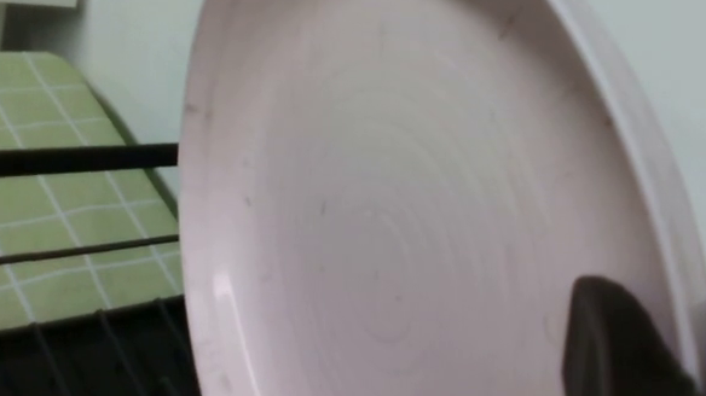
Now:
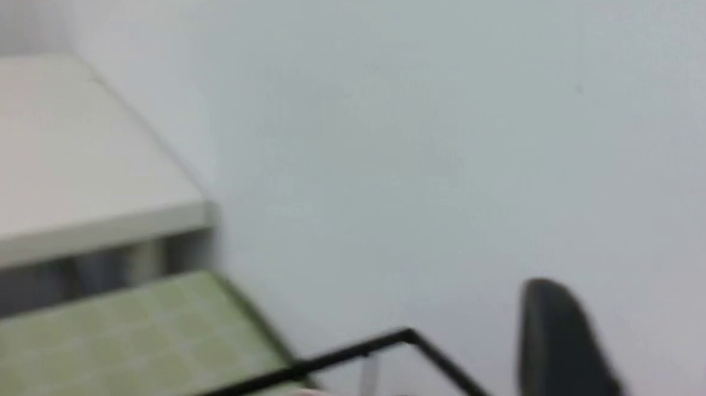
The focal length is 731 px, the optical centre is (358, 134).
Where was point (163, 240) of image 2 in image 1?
[5, 14]
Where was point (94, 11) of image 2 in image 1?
out of view
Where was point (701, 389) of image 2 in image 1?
out of view
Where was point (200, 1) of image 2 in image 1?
out of view
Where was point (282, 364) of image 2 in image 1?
[143, 174]
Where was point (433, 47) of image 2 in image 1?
out of view
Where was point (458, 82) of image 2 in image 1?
out of view
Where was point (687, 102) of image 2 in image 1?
out of view
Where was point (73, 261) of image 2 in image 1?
out of view
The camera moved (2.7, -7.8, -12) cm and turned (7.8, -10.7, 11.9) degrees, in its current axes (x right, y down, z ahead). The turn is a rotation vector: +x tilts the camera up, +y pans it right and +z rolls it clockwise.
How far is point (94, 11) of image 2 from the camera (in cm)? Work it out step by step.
Match in image 1: out of view, so can't triangulate
Depth ≈ 104.1 cm
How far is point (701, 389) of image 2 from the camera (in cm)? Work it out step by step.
Match in image 1: out of view, so can't triangulate
Depth ≈ 32.0 cm
